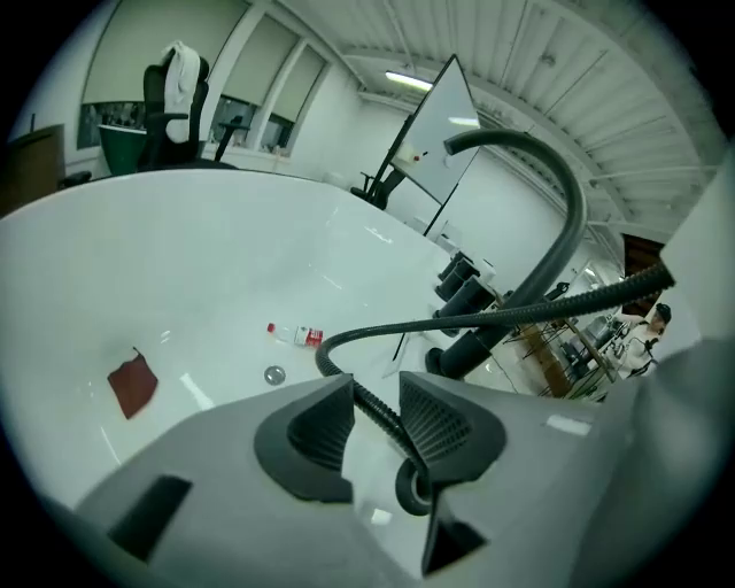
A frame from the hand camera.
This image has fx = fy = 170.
- Is the spot at pixel x=350, y=140 or is the spot at pixel x=503, y=198 the farther one from the camera? Reply in plain English.
- Ranking the spot at pixel x=350, y=140 and the spot at pixel x=503, y=198 by depth, the farther comes out as the spot at pixel x=350, y=140.
- Measure how far the spot at pixel x=350, y=140 and the spot at pixel x=503, y=198 are from each other. Report lengths in metres. A rough figure will do. Reply in plain English.
- The distance from the spot at pixel x=350, y=140 to the spot at pixel x=503, y=198 is 3.8 metres.
- Where along the depth axis is the spot at pixel x=332, y=133, counting from the camera, in metres? A rough figure will do. Reply in plain English.
- From where the picture was taken, the spot at pixel x=332, y=133 is about 3.1 metres away.
- In the actual world, the spot at pixel x=252, y=291 is how far from the spot at pixel x=332, y=133, in metres? A rough figure will do. Reply in plain English.
- The real-world distance between the spot at pixel x=252, y=291 and the spot at pixel x=332, y=133 is approximately 4.4 metres.
- Quick one: depth of the spot at pixel x=373, y=256, in metres? A rough figure will do. Reply in plain English.
- The camera is separated from the spot at pixel x=373, y=256 by 0.9 metres.
- Based on this photo, what's the distance between the spot at pixel x=485, y=178 and the spot at pixel x=408, y=202, in metres? A rough figure will do. Reply in plain English.
- distance from the spot at pixel x=485, y=178 to the spot at pixel x=408, y=202 is roughly 1.8 metres
- Less than 2 metres between the lens and the spot at pixel x=252, y=291?
- yep
